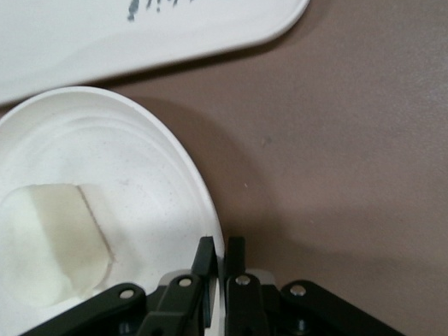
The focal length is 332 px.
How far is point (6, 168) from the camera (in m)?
0.205
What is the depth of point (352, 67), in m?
0.163
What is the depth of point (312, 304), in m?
0.102
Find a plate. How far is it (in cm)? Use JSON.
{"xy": [114, 144], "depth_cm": 19.0}
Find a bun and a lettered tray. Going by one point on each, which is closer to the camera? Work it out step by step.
Bun: pixel (50, 246), depth ≈ 17.6 cm
Lettered tray: pixel (97, 6), depth ≈ 21.2 cm
Depths: 17.6 < 21.2
Answer: bun
